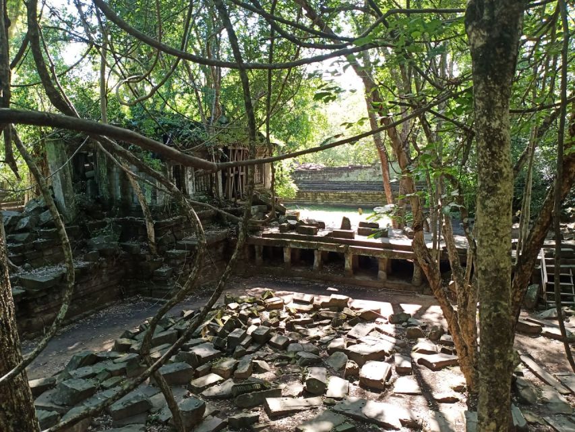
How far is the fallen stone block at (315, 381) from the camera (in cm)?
446.1
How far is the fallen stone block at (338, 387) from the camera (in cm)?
447.3
